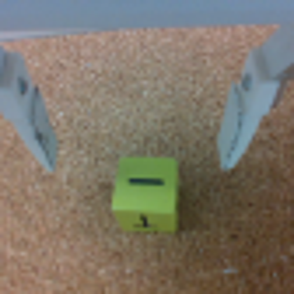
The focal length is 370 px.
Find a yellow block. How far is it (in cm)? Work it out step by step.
Position in the image: (145, 197)
Endpoints: (113, 194), (176, 194)
Size in the image = 176 - 113 = 63 px
Actual size ≈ 3.5 cm
Depth = focal length * actual size / size in the image = 370 * 3.5 / 63 = 20.6 cm
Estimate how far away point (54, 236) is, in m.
0.23
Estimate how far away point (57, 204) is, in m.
0.24
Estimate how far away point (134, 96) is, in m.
0.28
